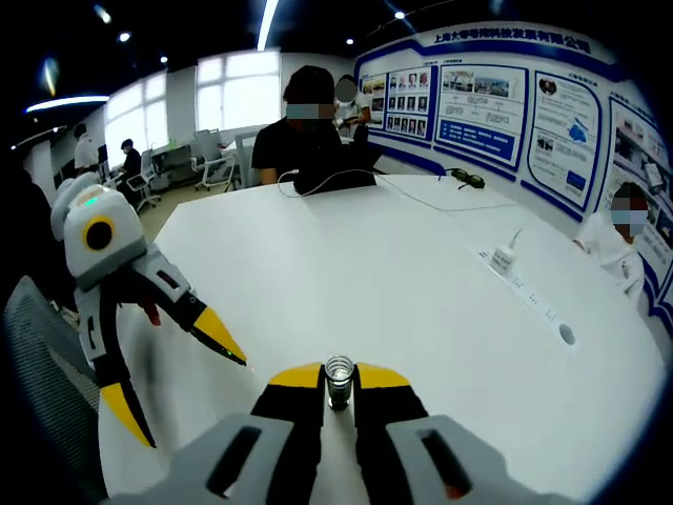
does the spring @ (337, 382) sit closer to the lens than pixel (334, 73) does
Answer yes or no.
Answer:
yes
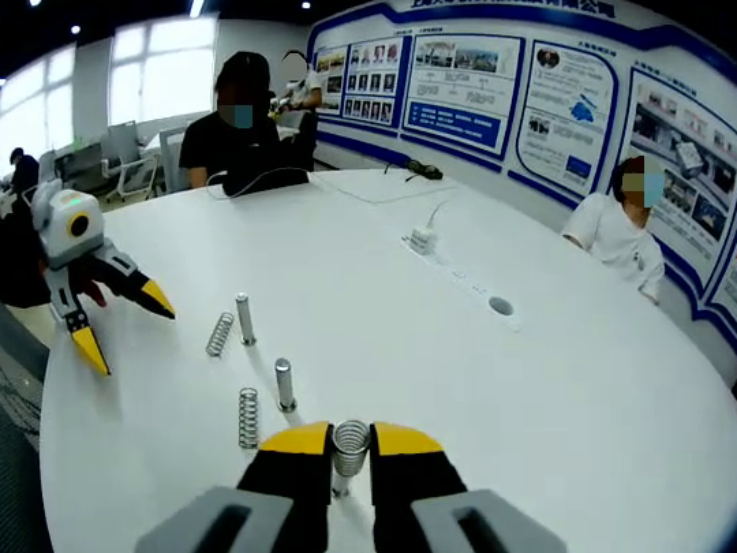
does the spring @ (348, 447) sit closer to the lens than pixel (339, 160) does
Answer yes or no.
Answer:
yes
